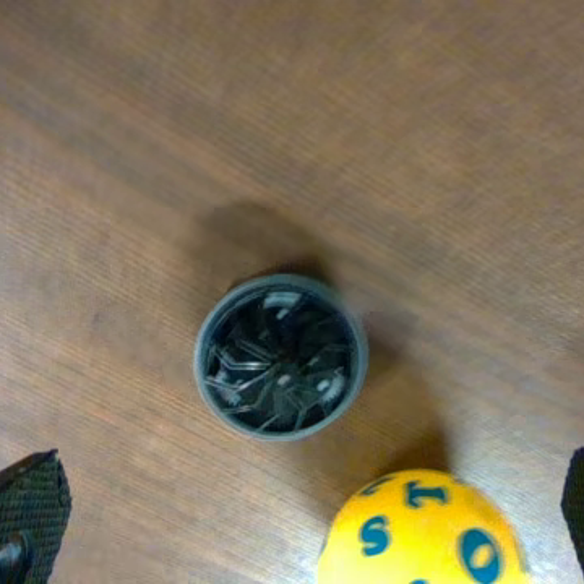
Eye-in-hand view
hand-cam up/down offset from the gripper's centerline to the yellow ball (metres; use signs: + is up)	-0.055
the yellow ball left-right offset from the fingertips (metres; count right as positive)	0.030
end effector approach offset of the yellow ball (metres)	0.033
